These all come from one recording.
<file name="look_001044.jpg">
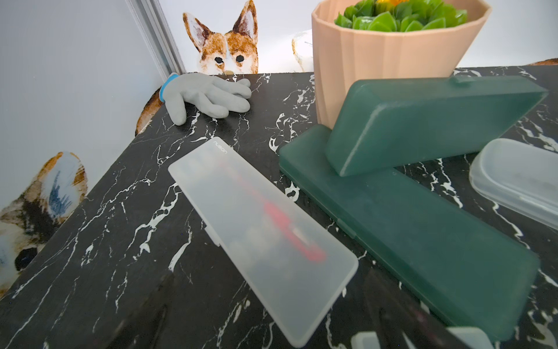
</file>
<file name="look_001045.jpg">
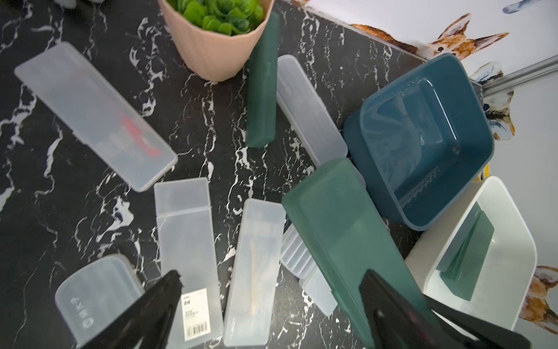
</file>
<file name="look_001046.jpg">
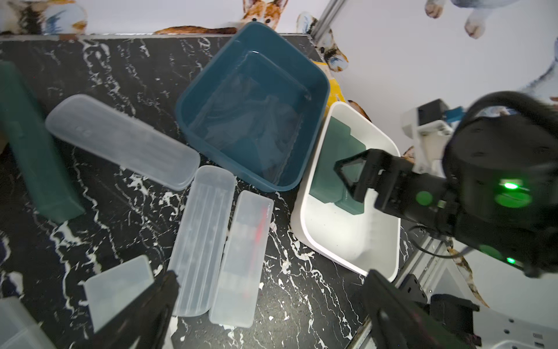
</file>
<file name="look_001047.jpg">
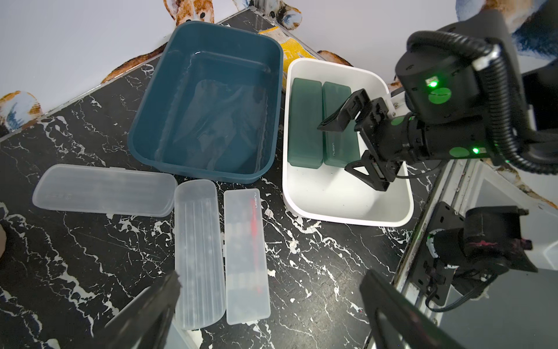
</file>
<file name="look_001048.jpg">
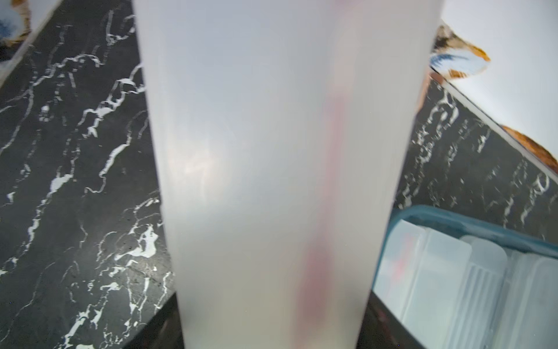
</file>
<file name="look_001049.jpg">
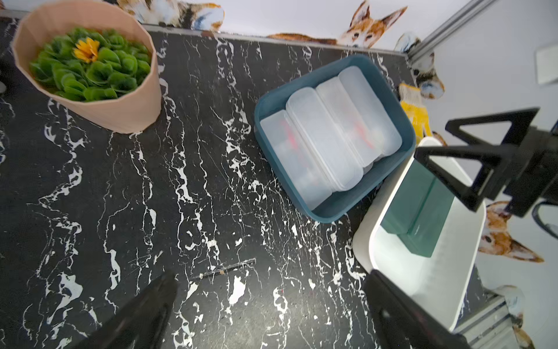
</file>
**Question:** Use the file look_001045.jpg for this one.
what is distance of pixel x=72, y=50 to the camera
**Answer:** approx. 10.0 in

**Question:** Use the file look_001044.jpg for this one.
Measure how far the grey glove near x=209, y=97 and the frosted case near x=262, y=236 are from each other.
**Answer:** approx. 9.4 in

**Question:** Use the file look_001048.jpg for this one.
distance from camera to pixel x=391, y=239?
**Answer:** approx. 10.1 in

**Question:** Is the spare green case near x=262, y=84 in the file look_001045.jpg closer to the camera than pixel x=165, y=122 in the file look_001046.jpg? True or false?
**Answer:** true

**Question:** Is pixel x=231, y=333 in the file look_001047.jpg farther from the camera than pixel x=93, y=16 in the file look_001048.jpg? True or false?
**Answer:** true

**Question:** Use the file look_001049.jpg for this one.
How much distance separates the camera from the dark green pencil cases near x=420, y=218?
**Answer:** approx. 16.4 in

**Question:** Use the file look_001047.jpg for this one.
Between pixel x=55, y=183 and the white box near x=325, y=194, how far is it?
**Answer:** approx. 19.0 in

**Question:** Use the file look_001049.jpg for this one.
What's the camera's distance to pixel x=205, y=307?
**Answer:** approx. 12.4 in

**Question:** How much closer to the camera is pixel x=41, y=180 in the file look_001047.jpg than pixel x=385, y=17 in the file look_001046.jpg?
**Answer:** 8.5 in

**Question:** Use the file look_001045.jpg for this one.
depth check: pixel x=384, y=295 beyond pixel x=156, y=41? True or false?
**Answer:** false

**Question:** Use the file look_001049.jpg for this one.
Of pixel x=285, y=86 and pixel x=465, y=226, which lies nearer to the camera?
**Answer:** pixel x=285, y=86

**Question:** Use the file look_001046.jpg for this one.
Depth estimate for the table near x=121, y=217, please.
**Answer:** approx. 11.6 in

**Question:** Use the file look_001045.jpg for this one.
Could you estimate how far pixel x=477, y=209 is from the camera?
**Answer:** approx. 18.1 in

